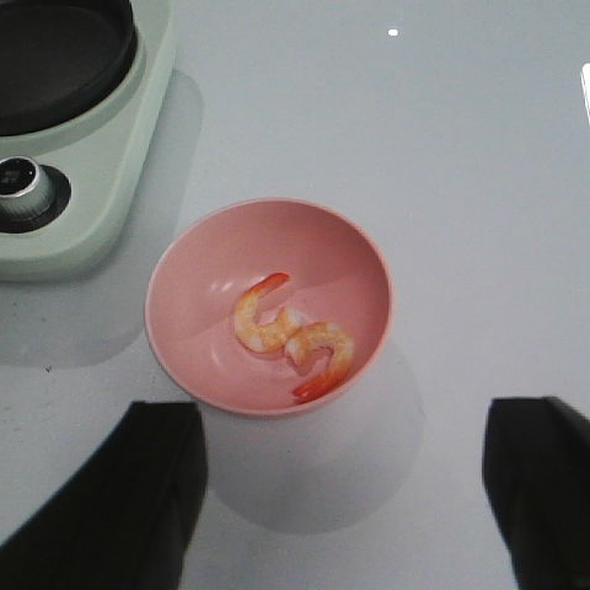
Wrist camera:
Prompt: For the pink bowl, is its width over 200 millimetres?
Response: nope

